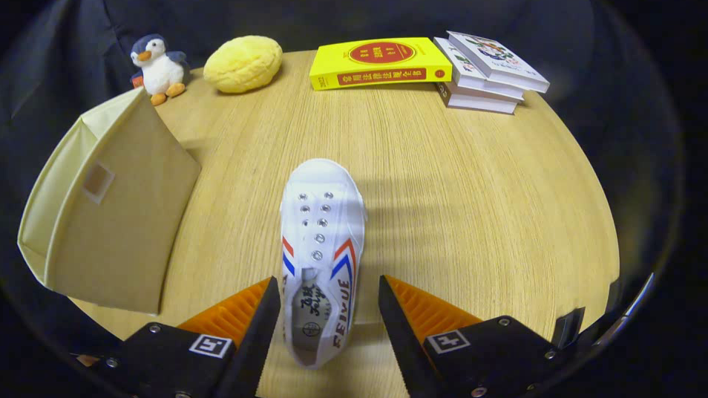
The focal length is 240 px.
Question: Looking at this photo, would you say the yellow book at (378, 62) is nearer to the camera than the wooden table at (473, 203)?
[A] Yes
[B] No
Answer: [B] No

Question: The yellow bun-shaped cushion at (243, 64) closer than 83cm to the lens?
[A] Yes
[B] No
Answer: [A] Yes

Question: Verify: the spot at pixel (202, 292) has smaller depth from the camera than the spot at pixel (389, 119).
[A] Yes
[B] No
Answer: [A] Yes

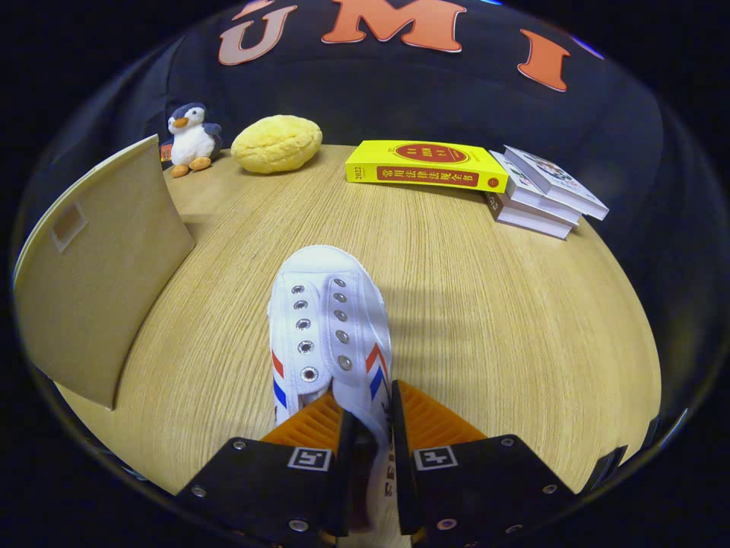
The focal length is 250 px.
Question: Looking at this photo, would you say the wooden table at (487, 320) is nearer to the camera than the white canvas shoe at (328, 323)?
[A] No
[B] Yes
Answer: [A] No

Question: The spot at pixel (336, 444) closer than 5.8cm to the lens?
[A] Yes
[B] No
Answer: [B] No

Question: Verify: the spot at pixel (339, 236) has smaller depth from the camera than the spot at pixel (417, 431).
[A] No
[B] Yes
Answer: [A] No

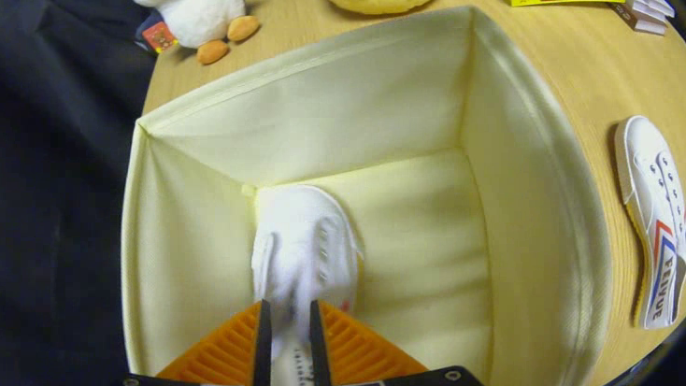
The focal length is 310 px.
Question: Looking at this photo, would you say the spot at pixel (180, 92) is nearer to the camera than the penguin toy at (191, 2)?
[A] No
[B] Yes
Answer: [A] No

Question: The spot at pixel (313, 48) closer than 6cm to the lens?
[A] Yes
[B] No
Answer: [B] No

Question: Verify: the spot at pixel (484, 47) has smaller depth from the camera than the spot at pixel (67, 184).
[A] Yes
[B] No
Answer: [A] Yes

